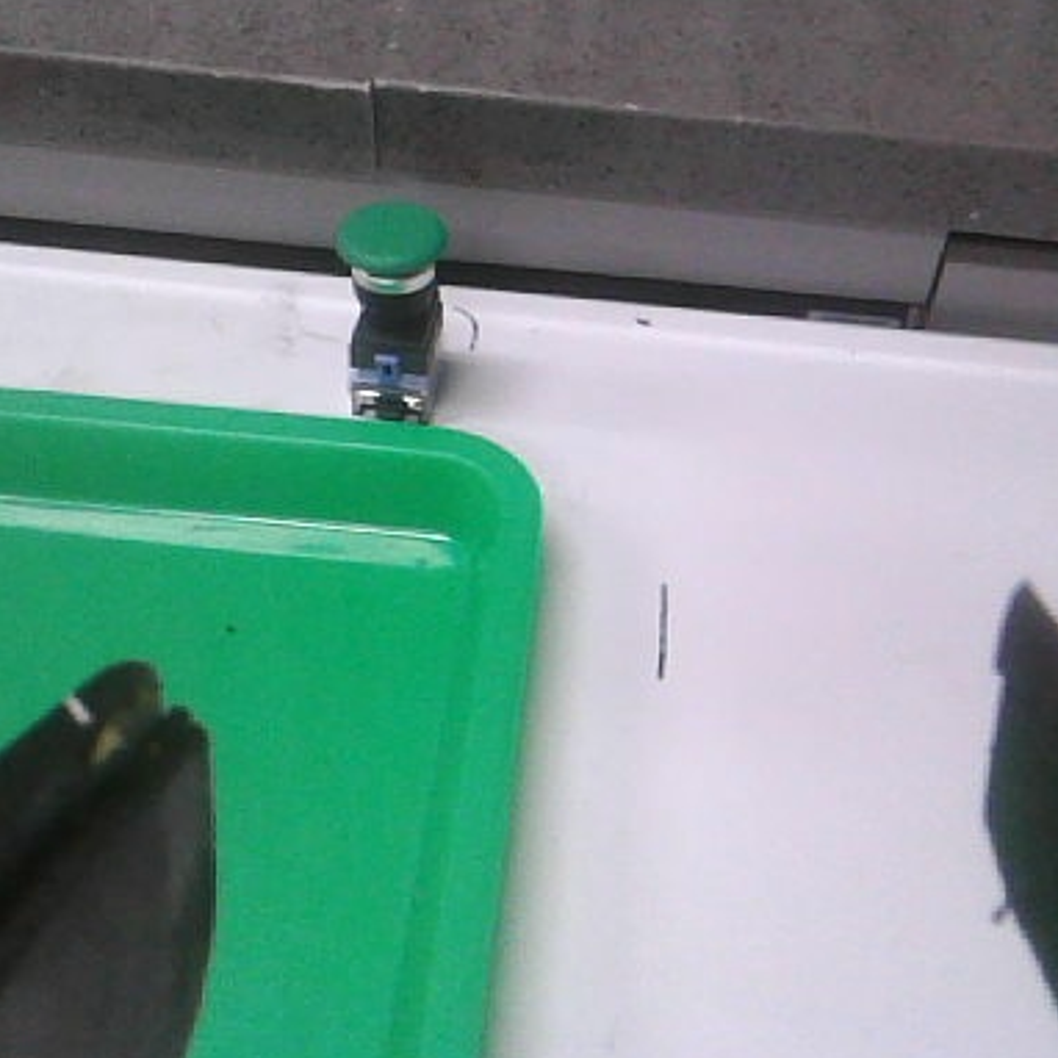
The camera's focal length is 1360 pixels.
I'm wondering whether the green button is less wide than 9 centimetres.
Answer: Yes.
